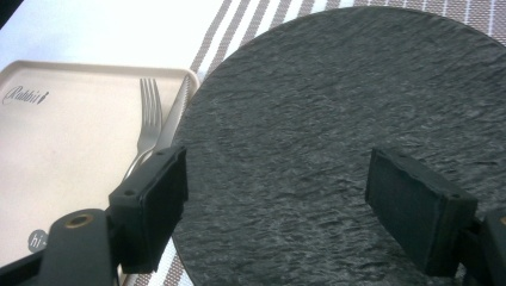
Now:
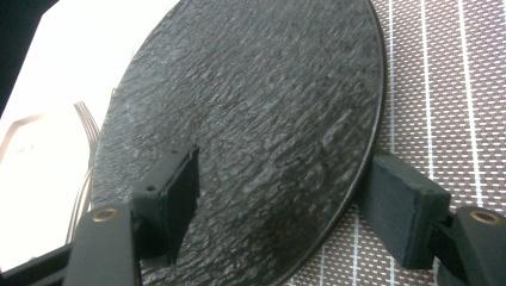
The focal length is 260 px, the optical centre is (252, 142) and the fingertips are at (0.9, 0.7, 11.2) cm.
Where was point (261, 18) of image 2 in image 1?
[400, 64]
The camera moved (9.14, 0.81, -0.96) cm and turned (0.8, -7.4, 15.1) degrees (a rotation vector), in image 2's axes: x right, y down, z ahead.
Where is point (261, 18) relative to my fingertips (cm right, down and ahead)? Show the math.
In image 1: (400, 64)
Lens distortion: small
Corrected for the turn = (400, 64) rotated by (-0.8, 7.4, -15.1) degrees = (419, 19)
Parallax in x = 419 - 261 = 158 px
Pixels from centre = 419 - 252 = 167 px
Depth = (focal length * move right - pixels from centre * move ahead) / parallax = (260 * 9.14 - 167 * (-0.96)) / 158 = (2376.4 - (-160.32)) / 158 = 2536.72 / 158 = 16.1 cm
Right of the camera = (x - centre x) * depth / focal length = (261 - 252) * 16.1 / 260 = 0.6 cm
Down from the camera = (y - centre y) * depth / focal length = (18 - 142) * 16.1 / 260 = -7.7 cm
Offset = (right, down, depth) - fingertips = (0.6, -7.7, 16.1) - (0.9, 0.7, 11.2) = (-0.3, -8.4, 4.9) cm
Between the fingers? no
